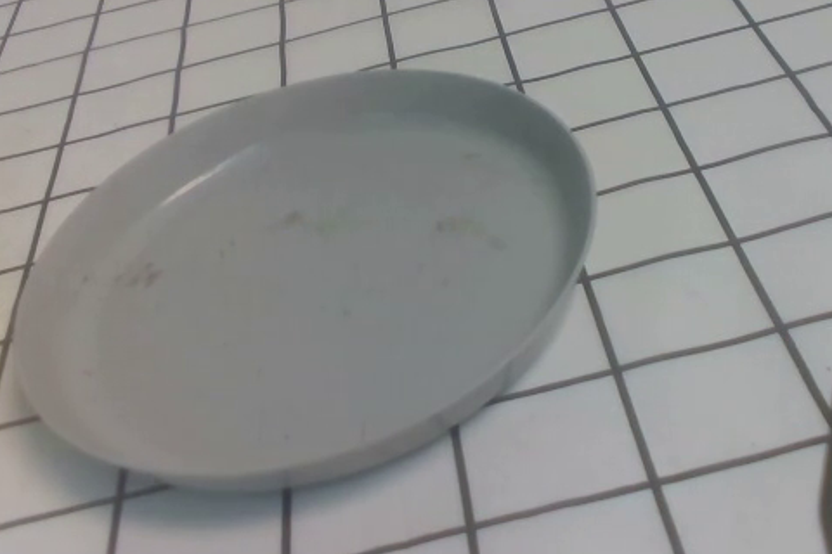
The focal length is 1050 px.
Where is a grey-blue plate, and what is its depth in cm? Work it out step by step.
Pixel: (309, 269)
Edges: (17, 370), (593, 197)
Apparent size = sqrt((593 - 17)**2 + (370 - 197)**2) = 601 px
Real size ~ 18.7 cm
Distance from the camera = focal length * real size / apparent size = 1050 * 18.7 / 601 = 32.7 cm
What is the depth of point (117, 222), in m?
0.386
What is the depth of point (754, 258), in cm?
32.7
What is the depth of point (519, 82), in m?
0.426
